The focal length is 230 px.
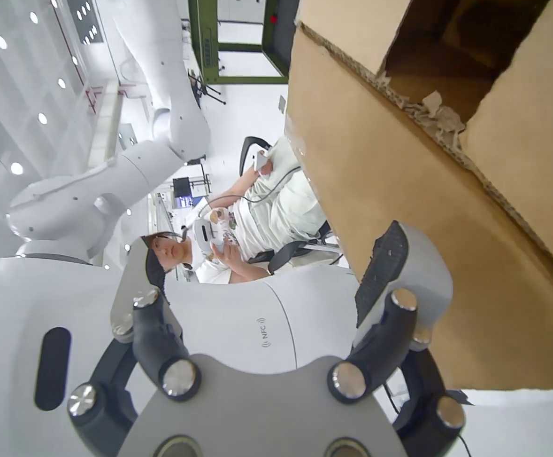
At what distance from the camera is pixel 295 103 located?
234 millimetres

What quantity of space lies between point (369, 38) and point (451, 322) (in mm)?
179

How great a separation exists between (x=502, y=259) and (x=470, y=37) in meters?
0.22

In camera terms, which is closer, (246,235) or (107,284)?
(107,284)

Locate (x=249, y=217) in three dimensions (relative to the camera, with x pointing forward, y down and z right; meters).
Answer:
(0.932, -0.044, -0.118)

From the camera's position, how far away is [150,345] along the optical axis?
64mm

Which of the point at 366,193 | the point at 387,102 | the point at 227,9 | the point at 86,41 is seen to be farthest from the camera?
the point at 86,41

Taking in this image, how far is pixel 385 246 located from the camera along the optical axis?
0.301 ft

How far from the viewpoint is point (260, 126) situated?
2.44 m

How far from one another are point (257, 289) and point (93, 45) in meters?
7.25

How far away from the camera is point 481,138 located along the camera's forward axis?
9.7cm

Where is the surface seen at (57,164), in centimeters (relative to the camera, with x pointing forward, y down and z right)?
(422.3, -131.6, -453.0)

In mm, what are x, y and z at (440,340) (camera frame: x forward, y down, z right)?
(135, 70, 102)

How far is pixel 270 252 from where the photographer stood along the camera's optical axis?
3.247 ft

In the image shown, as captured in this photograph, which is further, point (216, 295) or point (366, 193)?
point (216, 295)

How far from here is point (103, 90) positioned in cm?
517.6

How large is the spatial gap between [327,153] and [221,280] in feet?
3.10

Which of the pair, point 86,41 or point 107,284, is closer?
point 107,284

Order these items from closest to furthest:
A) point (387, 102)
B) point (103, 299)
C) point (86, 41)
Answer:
point (387, 102), point (103, 299), point (86, 41)

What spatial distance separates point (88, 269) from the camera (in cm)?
25.2

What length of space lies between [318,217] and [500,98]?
27.36 inches

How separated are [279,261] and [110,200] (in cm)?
63.0

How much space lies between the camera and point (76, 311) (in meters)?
0.21
